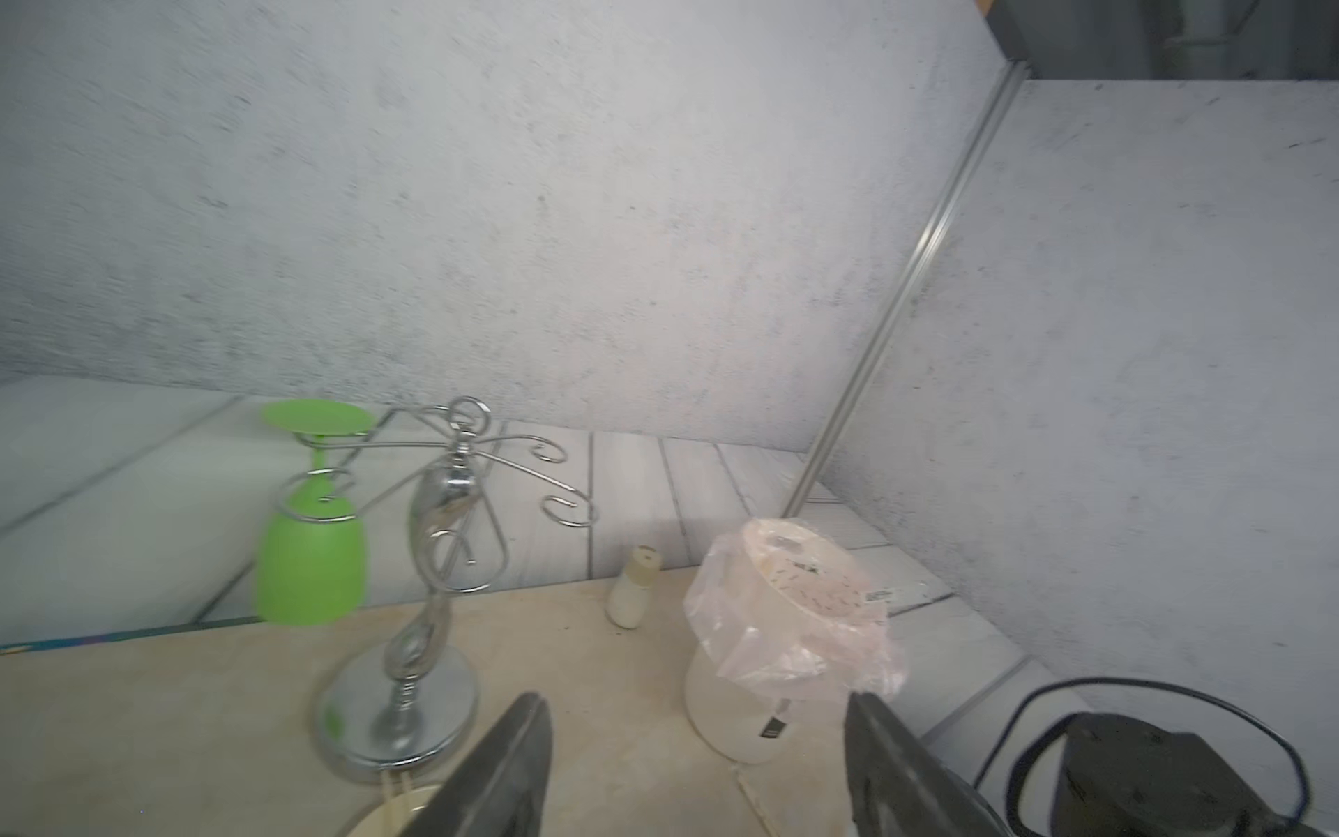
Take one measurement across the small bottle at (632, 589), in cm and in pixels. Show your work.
True size ≈ 11.9 cm
Edge pixels: (618, 625), (649, 547)
Size in pixels = √((649 - 618)² + (625 - 547)²) = 84 px
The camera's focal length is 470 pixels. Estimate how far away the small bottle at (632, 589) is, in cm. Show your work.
Depth = focal length × true size / size in pixels = 470 × 11.9 / 84 = 66.6 cm
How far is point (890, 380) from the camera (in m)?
0.889
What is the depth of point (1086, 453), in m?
0.658
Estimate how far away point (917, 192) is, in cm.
79.3
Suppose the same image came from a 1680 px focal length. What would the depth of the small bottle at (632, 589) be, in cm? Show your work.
Depth = focal length × true size / size in pixels = 1680 × 11.9 / 84 = 238.0 cm
